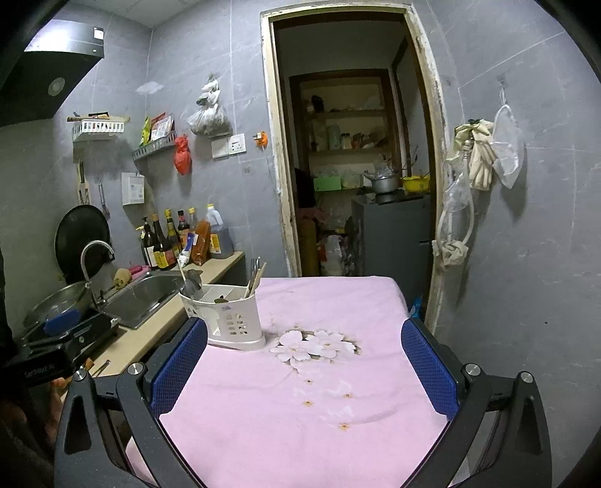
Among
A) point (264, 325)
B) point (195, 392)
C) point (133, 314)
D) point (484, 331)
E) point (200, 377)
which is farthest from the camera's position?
point (133, 314)

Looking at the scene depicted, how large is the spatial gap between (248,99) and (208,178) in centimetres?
41.4

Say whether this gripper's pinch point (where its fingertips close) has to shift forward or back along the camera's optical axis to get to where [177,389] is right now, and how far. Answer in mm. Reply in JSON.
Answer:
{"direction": "back", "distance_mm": 56}

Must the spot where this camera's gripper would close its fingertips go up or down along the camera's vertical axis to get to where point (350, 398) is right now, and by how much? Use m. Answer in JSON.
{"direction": "down", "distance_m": 0.196}

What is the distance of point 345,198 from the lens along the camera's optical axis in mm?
2161

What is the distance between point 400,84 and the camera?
1.46 meters

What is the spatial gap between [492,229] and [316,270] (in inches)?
60.09

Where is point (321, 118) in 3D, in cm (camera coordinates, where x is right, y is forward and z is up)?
(18.5, 196.3, 130.8)

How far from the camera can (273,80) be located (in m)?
0.80

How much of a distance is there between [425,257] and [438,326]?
465mm

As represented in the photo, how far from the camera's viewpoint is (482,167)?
1.921 feet

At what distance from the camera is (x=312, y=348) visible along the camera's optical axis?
448mm

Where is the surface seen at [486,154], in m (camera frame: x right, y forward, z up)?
(0.621, 0.540, 0.334)

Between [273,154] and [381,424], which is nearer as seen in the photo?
[381,424]

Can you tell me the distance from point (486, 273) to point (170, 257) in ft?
4.48

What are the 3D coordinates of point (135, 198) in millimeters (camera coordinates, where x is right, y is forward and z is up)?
(-813, 889, 267)

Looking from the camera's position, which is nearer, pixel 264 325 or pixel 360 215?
pixel 264 325

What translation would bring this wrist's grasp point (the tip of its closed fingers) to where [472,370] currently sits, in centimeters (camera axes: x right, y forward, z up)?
(6.3, -6.9, -0.7)

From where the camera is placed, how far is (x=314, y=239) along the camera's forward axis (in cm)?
195.0

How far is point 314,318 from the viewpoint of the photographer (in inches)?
21.58

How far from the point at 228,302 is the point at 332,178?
1.82 metres

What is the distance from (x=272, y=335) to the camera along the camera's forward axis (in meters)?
0.50

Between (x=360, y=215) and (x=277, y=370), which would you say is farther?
(x=360, y=215)

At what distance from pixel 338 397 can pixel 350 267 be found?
5.731 feet

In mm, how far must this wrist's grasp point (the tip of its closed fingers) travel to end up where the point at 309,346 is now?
363

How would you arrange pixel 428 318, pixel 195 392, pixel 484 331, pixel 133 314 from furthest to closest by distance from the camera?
1. pixel 428 318
2. pixel 133 314
3. pixel 484 331
4. pixel 195 392

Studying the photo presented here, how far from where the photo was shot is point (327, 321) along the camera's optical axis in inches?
20.90
